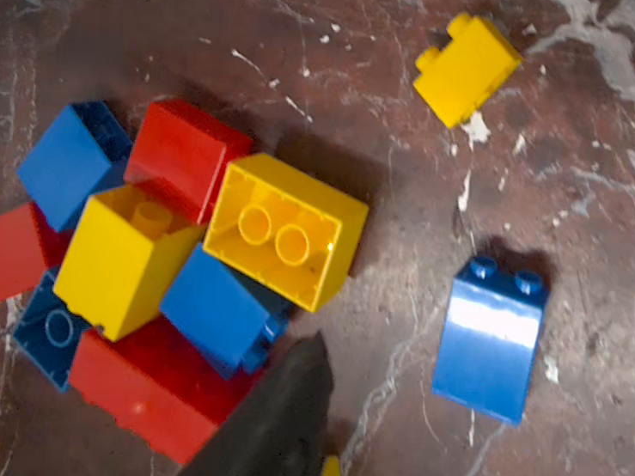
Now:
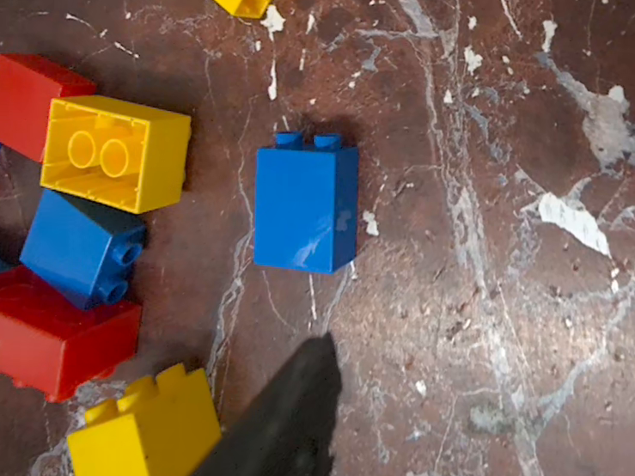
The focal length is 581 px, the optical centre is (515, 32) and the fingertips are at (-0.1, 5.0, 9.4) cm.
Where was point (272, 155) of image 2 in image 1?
[471, 289]
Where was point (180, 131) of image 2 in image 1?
[358, 223]
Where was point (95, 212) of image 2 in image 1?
[258, 291]
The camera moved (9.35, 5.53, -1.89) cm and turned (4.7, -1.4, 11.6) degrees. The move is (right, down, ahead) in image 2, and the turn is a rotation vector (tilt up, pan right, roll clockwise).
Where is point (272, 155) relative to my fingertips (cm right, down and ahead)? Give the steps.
In image 1: (471, 289)
Lens distortion: small
Corrected for the turn = (471, 289) rotated by (-4.7, 1.4, -11.6) degrees = (543, 350)
Parallax in x = 543 - 272 = 271 px
Pixels from centre = 543 - 515 = 28 px
Depth = (focal length · move right - pixels from centre · move ahead) / parallax = (581 · 9.35 - 28 · (-1.89)) / 271 = (5432.35 - (-52.92)) / 271 = 5485.27 / 271 = 20.2 cm
Right of the camera ≈ -8.4 cm
Down from the camera ≈ 4.0 cm
Offset = (right, down, depth) - fingertips = (-8.4, 4.0, 20.2) - (-0.1, 5.0, 9.4) = (-8.3, -1.0, 10.8) cm
Is that point where the fingertips would close? no
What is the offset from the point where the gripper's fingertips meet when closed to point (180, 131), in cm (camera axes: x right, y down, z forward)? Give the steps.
In image 1: (358, 223)
Lens distortion: small
Corrected for the turn = (358, 223) rotated by (-4.7, 1.4, -11.6) degrees = (416, 303)
Parallax in x = 416 - 180 = 236 px
Pixels from centre = 416 - 515 = -99 px
Depth = (focal length · move right - pixels from centre · move ahead) / parallax = (581 · 9.35 - (-99) · (-1.89)) / 236 = (5432.35 - 187.11) / 236 = 5245.24 / 236 = 22.2 cm
Right of the camera ≈ -12.8 cm
Down from the camera ≈ 3.6 cm
Offset = (right, down, depth) - fingertips = (-12.8, 3.6, 22.2) - (-0.1, 5.0, 9.4) = (-12.7, -1.4, 12.8) cm
Is that point where the fingertips would close? no
